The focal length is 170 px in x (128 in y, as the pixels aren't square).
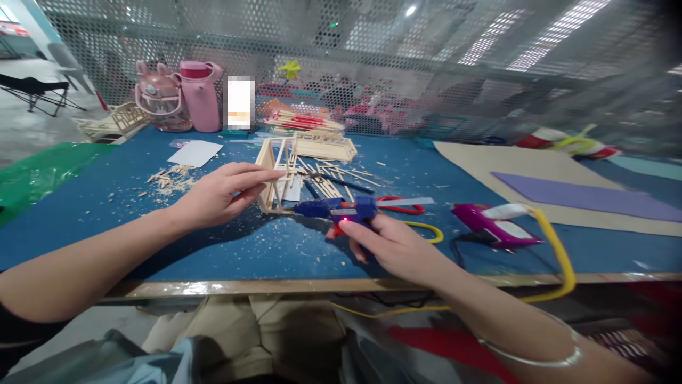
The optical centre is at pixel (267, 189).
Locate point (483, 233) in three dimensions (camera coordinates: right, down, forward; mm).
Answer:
(346, 94, 272)

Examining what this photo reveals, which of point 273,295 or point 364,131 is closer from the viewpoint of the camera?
point 273,295

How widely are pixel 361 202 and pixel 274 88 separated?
63.8 centimetres

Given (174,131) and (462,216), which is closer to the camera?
(462,216)

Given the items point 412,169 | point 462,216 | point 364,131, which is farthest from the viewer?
point 364,131

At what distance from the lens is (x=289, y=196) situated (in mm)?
314

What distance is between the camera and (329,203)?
0.206 meters

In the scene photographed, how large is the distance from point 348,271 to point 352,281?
0.015 m

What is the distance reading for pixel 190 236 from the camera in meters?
0.237

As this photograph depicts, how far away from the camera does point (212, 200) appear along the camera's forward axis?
6.69 inches

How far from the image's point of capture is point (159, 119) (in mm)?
474

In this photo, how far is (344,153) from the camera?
0.453 metres

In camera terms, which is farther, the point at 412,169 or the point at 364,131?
the point at 364,131

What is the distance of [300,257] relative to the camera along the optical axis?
227 mm

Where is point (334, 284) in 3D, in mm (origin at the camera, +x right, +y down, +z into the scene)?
(82, 155, 207)

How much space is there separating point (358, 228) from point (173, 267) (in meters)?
0.224

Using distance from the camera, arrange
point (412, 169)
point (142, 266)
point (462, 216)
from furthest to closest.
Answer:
point (412, 169) → point (462, 216) → point (142, 266)

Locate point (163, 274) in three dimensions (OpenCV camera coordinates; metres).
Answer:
(-0.122, 0.133, 0.198)

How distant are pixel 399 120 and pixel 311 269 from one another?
72.1 centimetres

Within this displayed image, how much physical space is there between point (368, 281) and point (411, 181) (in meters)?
0.338

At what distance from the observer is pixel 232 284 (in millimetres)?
193

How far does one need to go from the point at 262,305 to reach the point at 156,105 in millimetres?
632

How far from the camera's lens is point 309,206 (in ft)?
0.732
